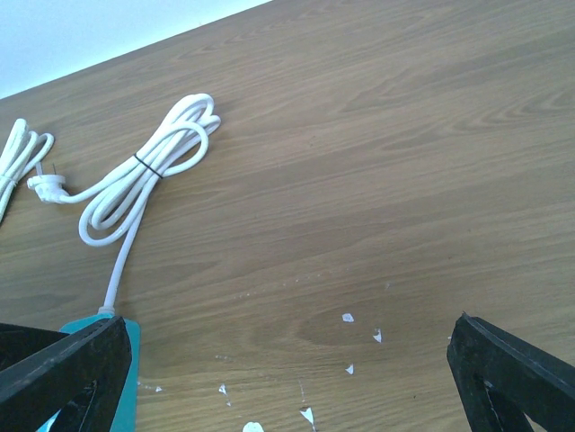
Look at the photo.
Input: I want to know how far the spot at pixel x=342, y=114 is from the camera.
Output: 32.8 cm.
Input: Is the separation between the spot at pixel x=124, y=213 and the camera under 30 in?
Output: Yes.
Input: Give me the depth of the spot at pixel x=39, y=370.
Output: 6.4 cm.
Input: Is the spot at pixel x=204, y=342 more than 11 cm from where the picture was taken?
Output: Yes.
